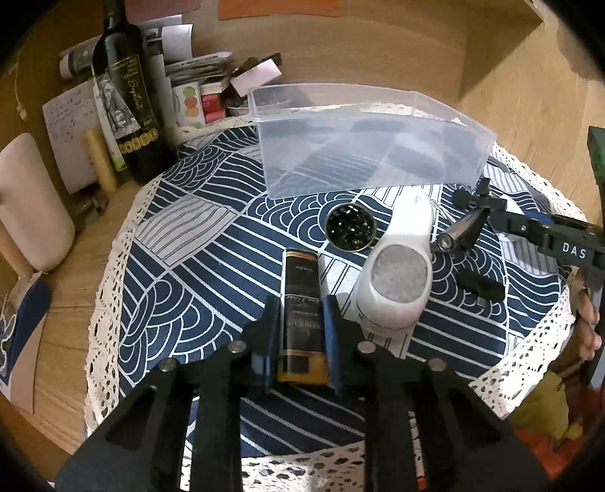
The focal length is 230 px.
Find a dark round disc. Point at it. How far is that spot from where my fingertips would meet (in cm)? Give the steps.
Where the fingertips would meet: pixel (301, 304), depth ≈ 13.1 cm
Dark round disc: pixel (349, 223), depth ≈ 14.7 cm
Forward = object depth - fingertip depth = 14.7 - 13.1 = 1.6 cm
Right of the fingertips ≈ 3.1 cm
Down from the fingertips ≈ -4.8 cm
Distance = sqrt(forward^2 + right^2 + down^2) = sqrt(1.6^2 + 3.1^2 + (-4.8)^2) = 5.9 cm
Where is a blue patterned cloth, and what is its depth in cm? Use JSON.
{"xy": [204, 265], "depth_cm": 14.3}
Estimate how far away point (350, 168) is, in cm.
18.2
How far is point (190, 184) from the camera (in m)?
0.218
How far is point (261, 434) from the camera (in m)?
0.077
